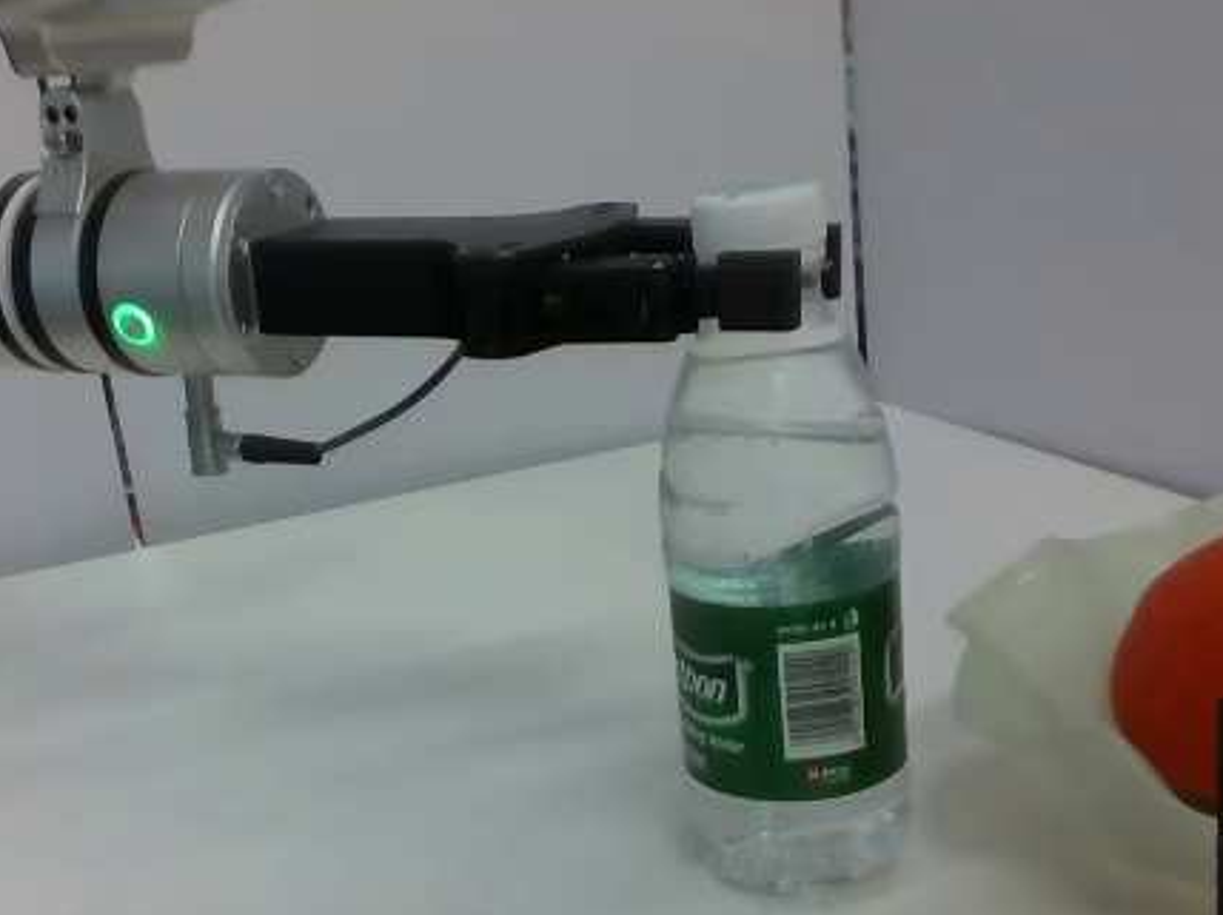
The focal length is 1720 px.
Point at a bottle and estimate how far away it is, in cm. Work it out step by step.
Pixel: (782, 477)
Opposite edges: (760, 191), (804, 891)
Size in the image = sqrt((804 - 760)^2 + (891 - 191)^2) = 701 px
Physical size: about 18.3 cm
Depth = focal length * physical size / size in the image = 1720 * 18.3 / 701 = 44.9 cm
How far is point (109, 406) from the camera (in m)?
0.847
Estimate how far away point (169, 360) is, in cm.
48.9
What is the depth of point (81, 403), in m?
0.841
